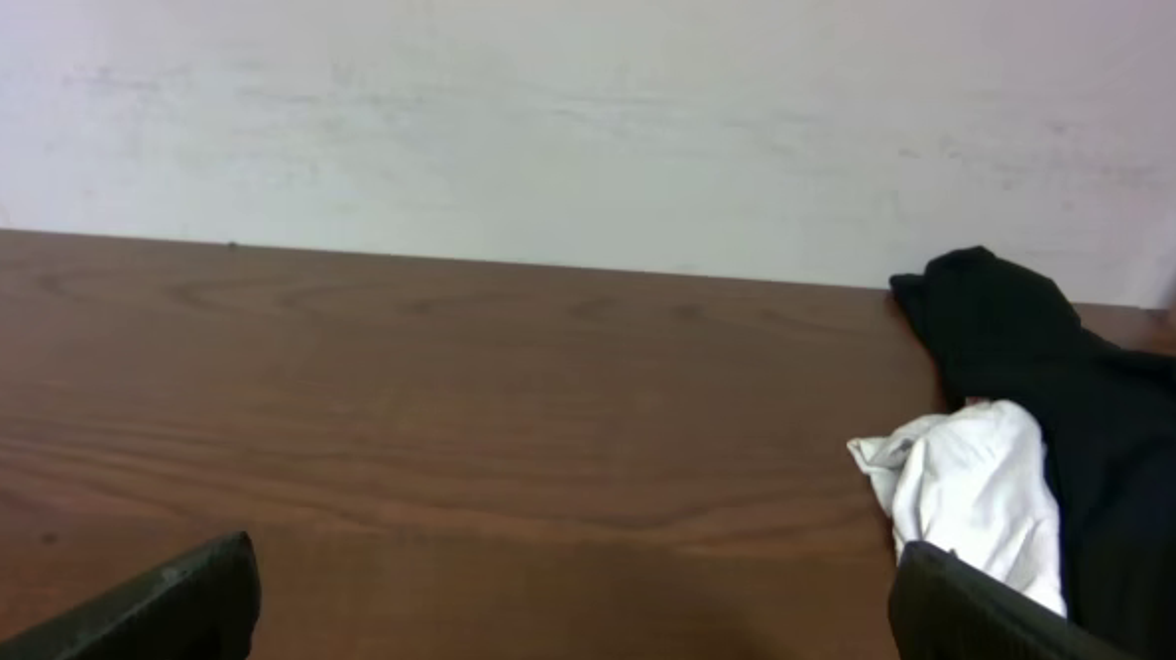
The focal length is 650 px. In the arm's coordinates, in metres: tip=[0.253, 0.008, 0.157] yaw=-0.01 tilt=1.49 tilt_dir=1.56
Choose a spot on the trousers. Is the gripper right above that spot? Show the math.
Trousers: pixel (1087, 419)
Going straight down, the gripper lands: below the image
Error right in the image: about 0.283 m
Error up in the image: about 0.223 m
Image right, in the arm's axes = (cos(yaw), sin(yaw)) = (cos(-0.01), sin(-0.01)) = (1.000, -0.010)
Image up, in the arm's axes = (-sin(yaw), cos(yaw)) = (0.010, 1.000)
Move = error right * image right + error up * image up = 0.283 * (1.000, -0.010) + 0.223 * (0.010, 1.000) = (0.285, 0.220) m
New position = tip + move = (0.253, 0.008) + (0.285, 0.220) = (0.538, 0.228) m
Length of the move = sqrt(0.285^2 + 0.220^2) = 0.360 m
Lined up (within 0.02 m)? 0.360 >= 0.02, so no
